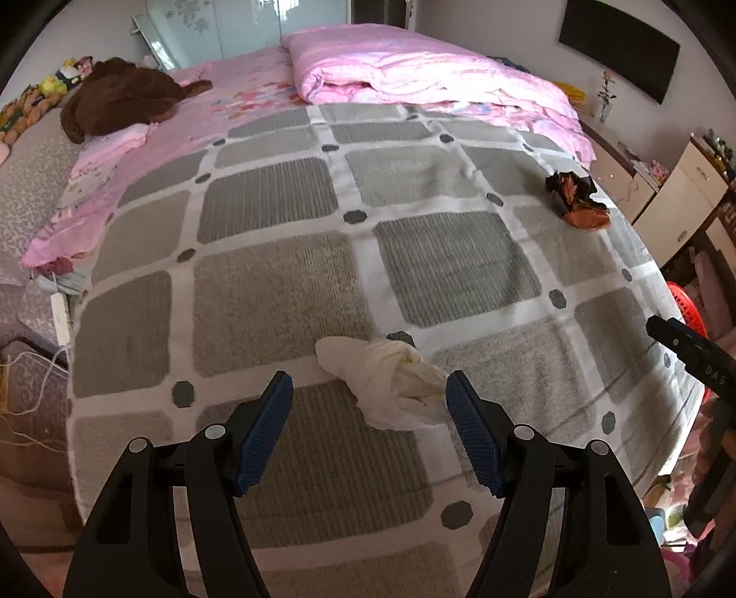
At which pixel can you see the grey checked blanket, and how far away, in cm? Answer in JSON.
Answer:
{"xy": [276, 294], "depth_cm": 16.5}

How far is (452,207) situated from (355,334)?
130 mm

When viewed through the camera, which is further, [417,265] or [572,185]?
[572,185]

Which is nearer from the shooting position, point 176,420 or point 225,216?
point 176,420

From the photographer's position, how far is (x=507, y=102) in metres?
0.635

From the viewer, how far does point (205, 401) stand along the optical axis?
132 mm

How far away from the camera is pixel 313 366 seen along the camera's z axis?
146mm

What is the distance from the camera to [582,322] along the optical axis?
0.546ft

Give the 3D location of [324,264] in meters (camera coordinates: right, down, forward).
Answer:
(-0.027, -0.027, 0.177)

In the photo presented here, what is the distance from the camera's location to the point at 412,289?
171mm

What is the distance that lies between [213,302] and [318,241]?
0.263 ft

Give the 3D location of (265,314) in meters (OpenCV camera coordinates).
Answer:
(-0.060, 0.004, 0.158)

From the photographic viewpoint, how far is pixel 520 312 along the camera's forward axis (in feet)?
0.549

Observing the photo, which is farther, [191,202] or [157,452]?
[191,202]

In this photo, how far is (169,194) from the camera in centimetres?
21.2

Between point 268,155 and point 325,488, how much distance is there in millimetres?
277

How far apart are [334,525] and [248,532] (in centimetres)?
4.6

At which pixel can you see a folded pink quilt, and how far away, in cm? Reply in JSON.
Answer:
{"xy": [414, 74], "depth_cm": 55.8}

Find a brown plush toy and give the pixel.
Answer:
(120, 99)

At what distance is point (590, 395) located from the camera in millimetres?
141

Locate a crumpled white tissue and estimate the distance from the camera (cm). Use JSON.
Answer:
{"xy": [391, 384], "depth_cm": 12.1}
